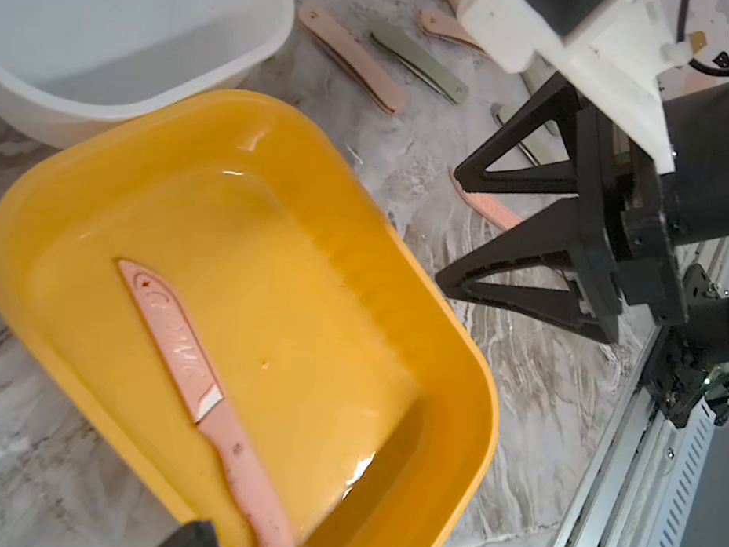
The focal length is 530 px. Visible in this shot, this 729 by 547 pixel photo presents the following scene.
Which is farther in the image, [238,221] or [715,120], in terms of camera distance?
[238,221]

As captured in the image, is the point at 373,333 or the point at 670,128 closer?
the point at 670,128

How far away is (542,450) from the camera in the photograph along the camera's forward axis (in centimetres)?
40.4

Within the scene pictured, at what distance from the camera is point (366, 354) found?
0.352 meters

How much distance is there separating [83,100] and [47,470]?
0.572ft

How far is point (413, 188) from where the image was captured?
41.1cm

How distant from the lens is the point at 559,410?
1.382ft

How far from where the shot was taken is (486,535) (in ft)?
1.196

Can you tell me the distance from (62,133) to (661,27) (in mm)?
267

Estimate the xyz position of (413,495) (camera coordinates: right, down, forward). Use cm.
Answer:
(3.2, 12.3, 32.2)

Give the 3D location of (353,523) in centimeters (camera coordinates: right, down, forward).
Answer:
(-0.2, 13.3, 31.9)

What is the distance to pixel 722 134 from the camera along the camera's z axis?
0.169 meters

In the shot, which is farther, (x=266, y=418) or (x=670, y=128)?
(x=266, y=418)

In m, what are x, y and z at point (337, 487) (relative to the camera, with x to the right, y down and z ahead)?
(-0.011, 0.115, 0.324)

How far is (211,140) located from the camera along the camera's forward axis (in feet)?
1.035

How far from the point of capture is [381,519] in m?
0.318

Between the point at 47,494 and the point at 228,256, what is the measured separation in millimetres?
129

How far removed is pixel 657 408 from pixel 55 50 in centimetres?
53.2

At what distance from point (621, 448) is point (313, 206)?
0.337 metres

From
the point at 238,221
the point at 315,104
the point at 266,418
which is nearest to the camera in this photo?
the point at 266,418

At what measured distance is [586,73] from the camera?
0.153 meters

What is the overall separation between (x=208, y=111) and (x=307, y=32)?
0.491ft

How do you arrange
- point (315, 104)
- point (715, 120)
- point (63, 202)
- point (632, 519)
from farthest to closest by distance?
point (632, 519) → point (315, 104) → point (63, 202) → point (715, 120)
